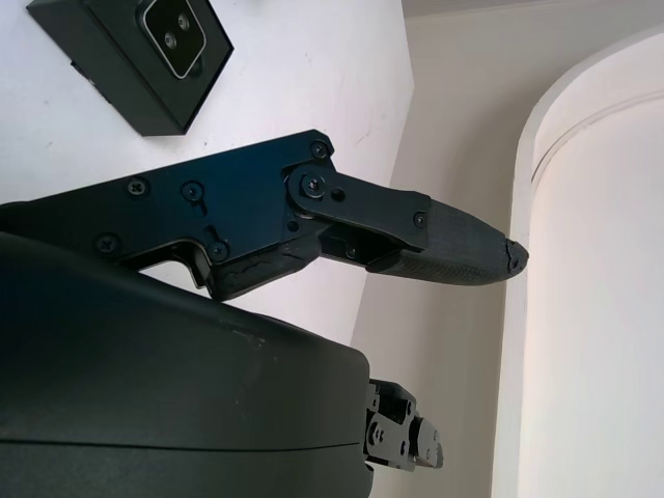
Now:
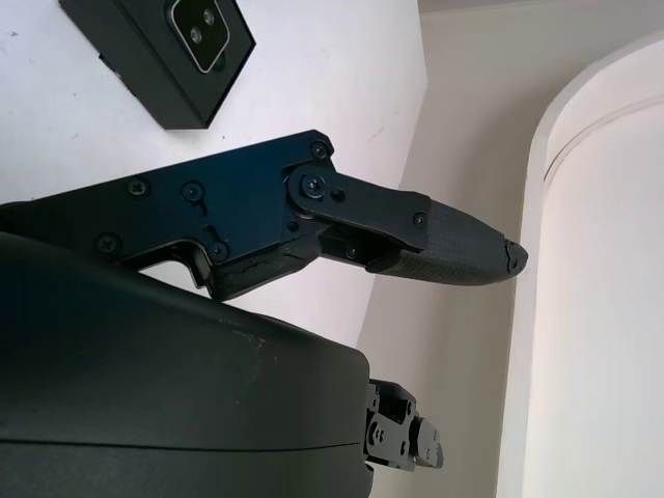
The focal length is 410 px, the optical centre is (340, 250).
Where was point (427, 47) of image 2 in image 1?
[415, 49]
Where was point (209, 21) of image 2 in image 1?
[183, 26]
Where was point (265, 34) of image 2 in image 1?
[244, 39]
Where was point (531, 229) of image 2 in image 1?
[520, 230]
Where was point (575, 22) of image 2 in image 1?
[559, 22]
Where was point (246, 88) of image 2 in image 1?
[227, 93]
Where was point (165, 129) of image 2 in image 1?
[142, 135]
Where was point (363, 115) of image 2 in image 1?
[350, 118]
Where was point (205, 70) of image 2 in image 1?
[181, 75]
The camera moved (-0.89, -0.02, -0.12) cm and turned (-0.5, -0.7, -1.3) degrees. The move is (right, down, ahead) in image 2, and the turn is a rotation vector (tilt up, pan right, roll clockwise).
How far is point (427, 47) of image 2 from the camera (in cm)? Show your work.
Same point in image 1: (415, 49)
Lens distortion: small
Without the rotation = (415, 49) rotated by (0.5, 0.7, 1.3) degrees = (425, 46)
Parallax in x = 425 - 427 = -2 px, too small to triangulate
Depth by eye ≈ 109.9 cm
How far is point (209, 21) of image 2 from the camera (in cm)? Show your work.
Same point in image 1: (183, 26)
Lens distortion: small
Without the rotation = (183, 26) rotated by (0.5, 0.7, 1.3) degrees = (193, 19)
Parallax in x = 193 - 209 = -16 px
Pixels from centre = 193 - 340 = -147 px
Depth = (focal length × move right - pixels from centre × move ahead) / parallax = (410 × (-0.89) - (-147) × (-0.12)) / (-16) = (-364.9 - 17.64) / (-16) = -382.54 / (-16) = 23.9 cm
